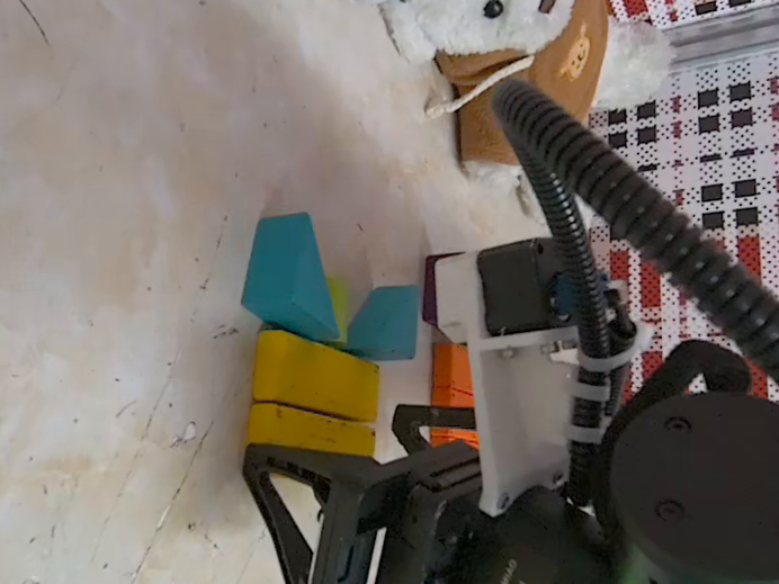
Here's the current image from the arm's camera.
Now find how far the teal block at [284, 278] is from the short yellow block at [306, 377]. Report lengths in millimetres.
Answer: approximately 48 mm
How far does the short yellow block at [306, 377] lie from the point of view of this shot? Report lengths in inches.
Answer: approximately 14 in
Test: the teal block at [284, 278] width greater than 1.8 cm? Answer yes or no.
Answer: yes
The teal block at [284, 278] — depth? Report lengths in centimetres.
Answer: approximately 34 cm
